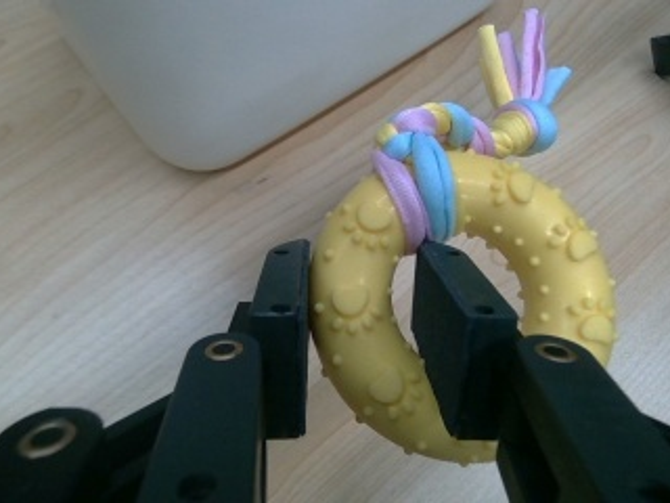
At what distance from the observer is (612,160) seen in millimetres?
252

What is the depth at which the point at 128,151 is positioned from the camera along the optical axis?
23.6 centimetres

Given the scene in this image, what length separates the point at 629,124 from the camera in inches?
10.36

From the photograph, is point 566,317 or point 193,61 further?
point 193,61

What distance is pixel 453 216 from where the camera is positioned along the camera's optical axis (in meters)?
0.087

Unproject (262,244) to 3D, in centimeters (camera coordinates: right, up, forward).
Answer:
(-3.5, 0.4, 22.1)

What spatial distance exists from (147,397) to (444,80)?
0.230 meters

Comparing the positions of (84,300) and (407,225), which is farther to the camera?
(84,300)

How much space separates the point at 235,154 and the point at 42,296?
0.367 feet

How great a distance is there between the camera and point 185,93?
17.0cm

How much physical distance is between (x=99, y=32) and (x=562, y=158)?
0.228m

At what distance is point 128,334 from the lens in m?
0.200

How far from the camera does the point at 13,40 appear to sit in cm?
26.2

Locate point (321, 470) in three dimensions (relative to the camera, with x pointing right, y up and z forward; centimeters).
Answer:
(-0.6, -8.9, 18.4)

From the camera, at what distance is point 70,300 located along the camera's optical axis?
8.02 inches

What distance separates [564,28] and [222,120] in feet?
0.760

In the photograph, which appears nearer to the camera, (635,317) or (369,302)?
(369,302)

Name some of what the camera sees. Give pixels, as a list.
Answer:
- yellow ring toy [350,302]
